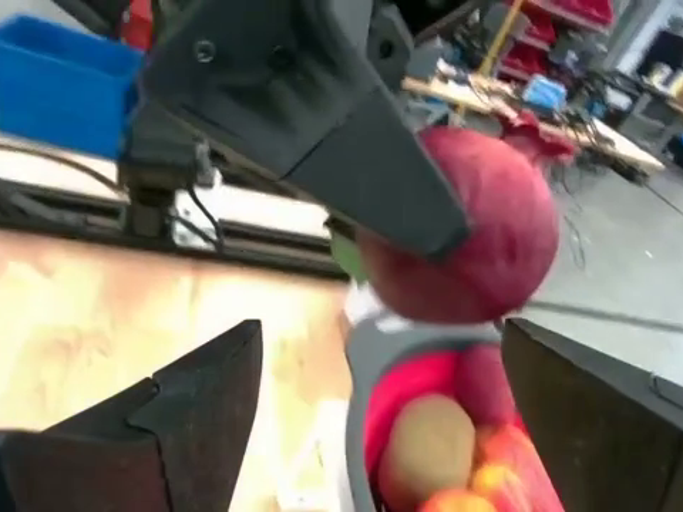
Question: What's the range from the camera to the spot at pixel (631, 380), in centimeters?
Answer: Approximately 7.2 cm

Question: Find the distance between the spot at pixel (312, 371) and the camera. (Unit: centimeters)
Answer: Approximately 50.3 cm

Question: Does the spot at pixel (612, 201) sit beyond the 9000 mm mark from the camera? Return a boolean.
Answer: False

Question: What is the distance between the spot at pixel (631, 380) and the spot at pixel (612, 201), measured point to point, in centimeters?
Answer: Approximately 513.8 cm

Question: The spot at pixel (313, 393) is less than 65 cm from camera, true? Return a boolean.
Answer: True

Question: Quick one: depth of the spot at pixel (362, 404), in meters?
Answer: Approximately 0.216 m

